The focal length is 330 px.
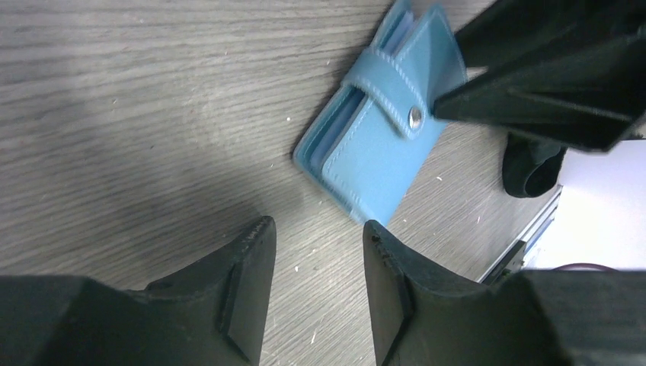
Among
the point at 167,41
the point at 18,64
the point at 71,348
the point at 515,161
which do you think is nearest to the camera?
the point at 71,348

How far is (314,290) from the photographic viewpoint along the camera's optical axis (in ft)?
0.618

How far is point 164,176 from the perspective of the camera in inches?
4.46

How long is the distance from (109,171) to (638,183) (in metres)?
0.742

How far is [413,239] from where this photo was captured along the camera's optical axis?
10.10 inches

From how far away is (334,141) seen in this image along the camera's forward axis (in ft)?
0.485

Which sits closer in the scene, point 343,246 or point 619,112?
point 619,112

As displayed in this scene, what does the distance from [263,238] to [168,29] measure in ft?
0.243

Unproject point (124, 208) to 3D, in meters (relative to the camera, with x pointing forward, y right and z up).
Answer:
(0.107, -0.065, -0.008)

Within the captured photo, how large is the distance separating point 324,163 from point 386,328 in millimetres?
75

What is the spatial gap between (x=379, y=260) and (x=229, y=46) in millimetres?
89

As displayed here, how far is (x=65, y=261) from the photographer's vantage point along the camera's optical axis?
3.92 inches

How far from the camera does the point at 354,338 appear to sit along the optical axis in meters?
0.236

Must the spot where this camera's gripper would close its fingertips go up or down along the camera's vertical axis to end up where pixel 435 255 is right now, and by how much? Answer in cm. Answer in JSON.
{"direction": "down", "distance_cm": 4.5}

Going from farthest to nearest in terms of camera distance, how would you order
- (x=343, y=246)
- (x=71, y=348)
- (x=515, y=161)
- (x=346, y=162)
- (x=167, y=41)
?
(x=515, y=161)
(x=343, y=246)
(x=346, y=162)
(x=167, y=41)
(x=71, y=348)

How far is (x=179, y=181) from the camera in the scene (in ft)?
0.385

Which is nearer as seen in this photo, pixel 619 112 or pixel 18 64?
pixel 18 64

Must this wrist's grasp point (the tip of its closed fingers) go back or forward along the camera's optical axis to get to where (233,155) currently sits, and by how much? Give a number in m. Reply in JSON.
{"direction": "back", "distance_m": 0.020}

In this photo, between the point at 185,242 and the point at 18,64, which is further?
the point at 185,242

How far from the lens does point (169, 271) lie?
0.124 meters

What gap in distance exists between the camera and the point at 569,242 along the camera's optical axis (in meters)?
0.658

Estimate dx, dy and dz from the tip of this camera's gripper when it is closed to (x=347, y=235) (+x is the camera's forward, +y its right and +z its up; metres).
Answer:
(0.047, 0.017, -0.012)

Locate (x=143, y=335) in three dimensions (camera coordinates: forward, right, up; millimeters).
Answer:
(45, -25, -21)

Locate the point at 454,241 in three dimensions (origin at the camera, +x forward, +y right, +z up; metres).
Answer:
(0.319, 0.128, -0.054)

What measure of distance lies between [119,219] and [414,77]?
0.453 ft

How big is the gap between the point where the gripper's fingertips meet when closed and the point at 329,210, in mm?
29
